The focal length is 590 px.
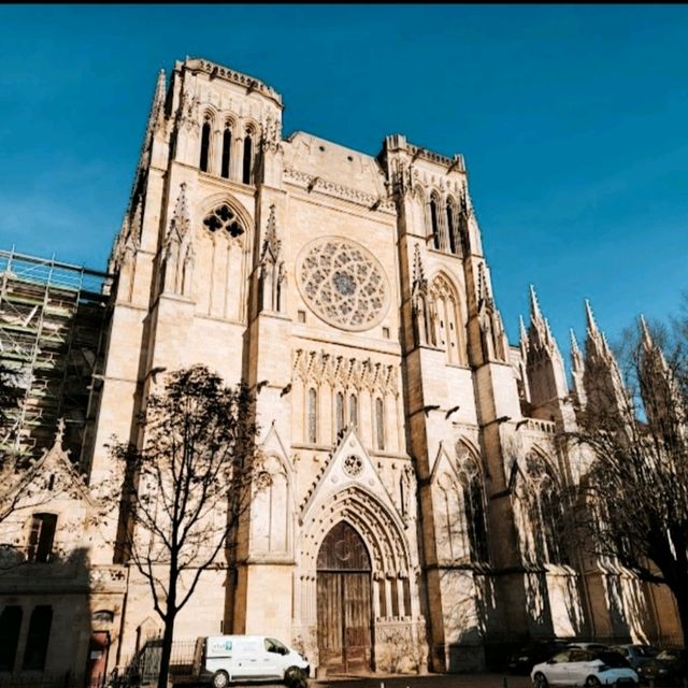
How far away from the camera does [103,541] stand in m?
17.4

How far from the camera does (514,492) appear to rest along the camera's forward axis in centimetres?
2280

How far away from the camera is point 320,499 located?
2030 cm

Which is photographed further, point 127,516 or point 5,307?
point 5,307

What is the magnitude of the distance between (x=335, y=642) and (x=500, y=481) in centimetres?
890

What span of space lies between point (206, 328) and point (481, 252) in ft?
49.3

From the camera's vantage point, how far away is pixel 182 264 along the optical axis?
21.4m

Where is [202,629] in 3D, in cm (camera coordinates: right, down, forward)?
(-410, 828, 1717)

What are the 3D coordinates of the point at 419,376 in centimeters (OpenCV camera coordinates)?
(309, 134, 2411)

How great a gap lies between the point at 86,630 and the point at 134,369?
8017 millimetres

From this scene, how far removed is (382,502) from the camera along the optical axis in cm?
2133

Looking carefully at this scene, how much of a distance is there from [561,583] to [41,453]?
21.3 m

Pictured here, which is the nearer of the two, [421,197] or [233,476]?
[233,476]

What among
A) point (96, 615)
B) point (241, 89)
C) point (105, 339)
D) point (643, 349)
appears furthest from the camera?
point (241, 89)

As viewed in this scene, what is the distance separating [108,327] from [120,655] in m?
12.3

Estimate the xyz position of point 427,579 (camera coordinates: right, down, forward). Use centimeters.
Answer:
(298, 845, 2119)

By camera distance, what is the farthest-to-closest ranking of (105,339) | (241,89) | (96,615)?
1. (241,89)
2. (105,339)
3. (96,615)

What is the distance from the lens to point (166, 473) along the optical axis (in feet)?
57.1

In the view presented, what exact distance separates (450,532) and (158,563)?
1024 cm

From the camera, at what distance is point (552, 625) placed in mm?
21234

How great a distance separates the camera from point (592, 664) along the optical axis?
13.8m

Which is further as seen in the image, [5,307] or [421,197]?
[421,197]

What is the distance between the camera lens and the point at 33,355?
22.8 m
